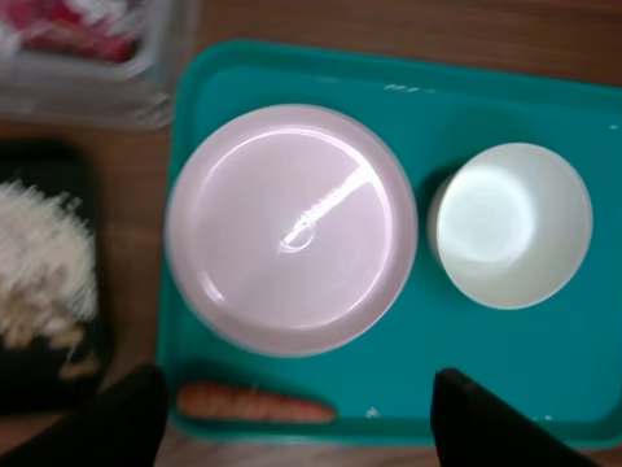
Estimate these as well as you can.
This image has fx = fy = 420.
Teleop check — nudging the hand 10 centimetres forward, would it still be short of the teal tray at <561, 354>?
1. Yes
2. No
1
Teleop check — nudging the hand 30 centimetres forward, would it still be short of the carrot at <210, 401>?
1. No
2. Yes
1
Teleop check — nudging the hand 50 centimetres forward, would it still be short of the white plate at <290, 218>?
1. Yes
2. No
2
how far is the teal tray at <561, 354> off the gripper centerline, left or right?
1. 22.7 centimetres to the left
2. 22.7 centimetres to the right
2
